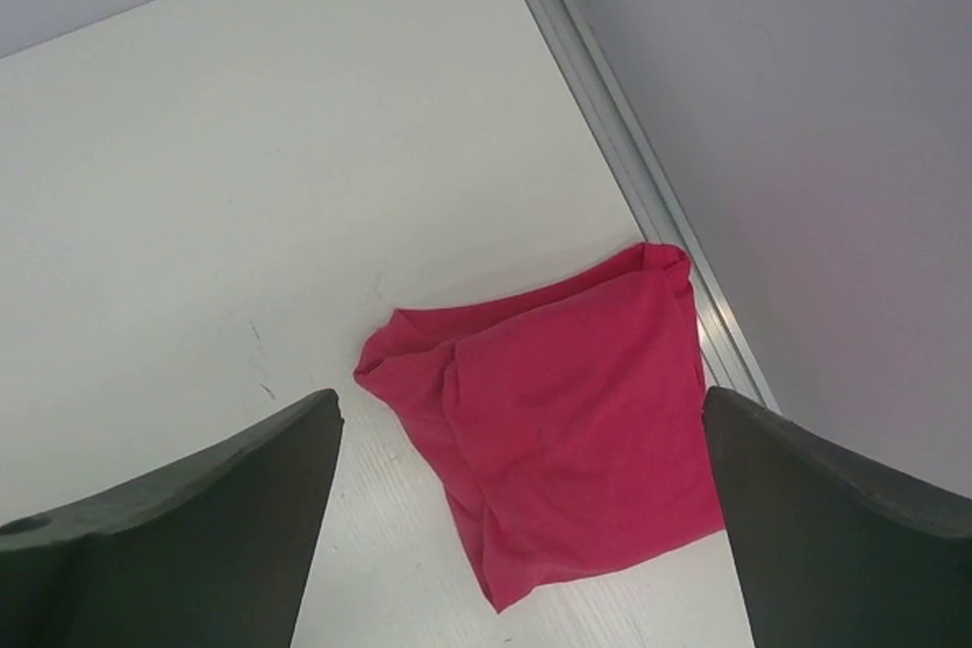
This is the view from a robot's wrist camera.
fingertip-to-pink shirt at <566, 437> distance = 276 millimetres
